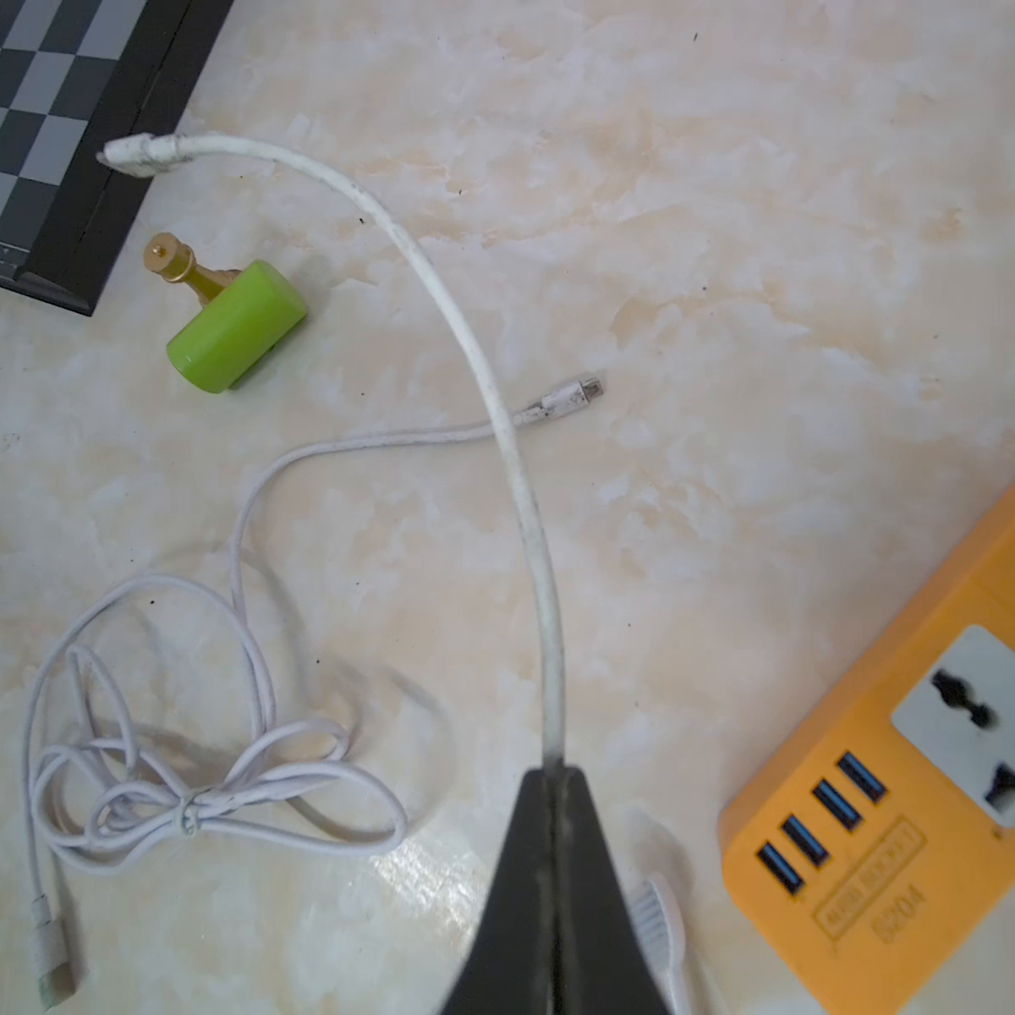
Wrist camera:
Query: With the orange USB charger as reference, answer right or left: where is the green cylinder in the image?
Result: left
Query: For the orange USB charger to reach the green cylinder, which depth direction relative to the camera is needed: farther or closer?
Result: farther
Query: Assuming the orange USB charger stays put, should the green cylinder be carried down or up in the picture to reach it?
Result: down
